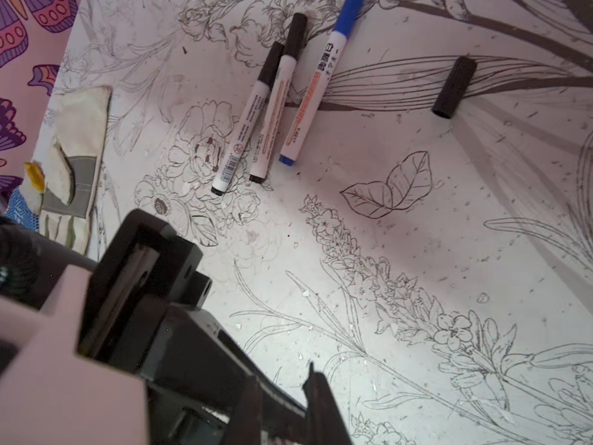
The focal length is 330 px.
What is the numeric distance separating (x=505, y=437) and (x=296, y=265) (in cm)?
16.3

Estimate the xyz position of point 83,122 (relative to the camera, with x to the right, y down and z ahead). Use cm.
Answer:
(-29.1, -12.8, 43.0)

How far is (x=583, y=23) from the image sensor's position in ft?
0.623

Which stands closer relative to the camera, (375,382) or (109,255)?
(109,255)

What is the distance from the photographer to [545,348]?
0.634 feet

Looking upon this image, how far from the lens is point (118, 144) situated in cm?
39.7

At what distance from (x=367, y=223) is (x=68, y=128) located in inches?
17.40

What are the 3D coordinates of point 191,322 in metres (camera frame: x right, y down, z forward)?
(-0.034, 0.030, 0.105)

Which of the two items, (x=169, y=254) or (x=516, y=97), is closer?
(x=169, y=254)

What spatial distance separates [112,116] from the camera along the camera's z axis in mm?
407

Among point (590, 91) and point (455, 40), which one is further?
point (455, 40)

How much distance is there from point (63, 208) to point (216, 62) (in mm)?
295

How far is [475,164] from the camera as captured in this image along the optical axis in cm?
21.3

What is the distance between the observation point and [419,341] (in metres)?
0.224

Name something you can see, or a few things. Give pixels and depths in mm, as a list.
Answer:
- loose black cap [454, 87]: 209 mm

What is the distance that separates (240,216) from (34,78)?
507mm

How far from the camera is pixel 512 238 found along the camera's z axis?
0.662 feet

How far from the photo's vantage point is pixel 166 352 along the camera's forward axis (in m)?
0.101
